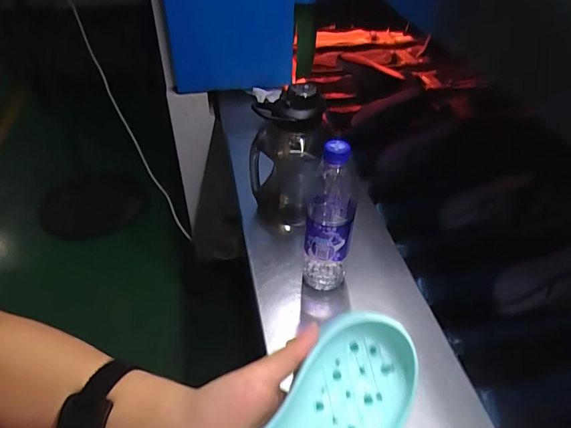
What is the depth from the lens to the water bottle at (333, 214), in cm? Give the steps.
Opposite edges: (343, 140), (318, 290)
True size parallel to the image plane ~ 20.1 cm
Apparent size = sqrt((343 - 318)**2 + (290 - 140)**2) = 152 px
Focal length ~ 430 px
Distance from the camera = focal length * true size / apparent size = 430 * 20.1 / 152 = 56.9 cm
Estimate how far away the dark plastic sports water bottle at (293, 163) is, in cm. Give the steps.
Opposite edges: (292, 84), (283, 225)
True size parallel to the image plane ~ 23.0 cm
Apparent size = sqrt((292 - 283)**2 + (225 - 84)**2) = 141 px
Distance from the camera = focal length * true size / apparent size = 430 * 23.0 / 141 = 70.1 cm
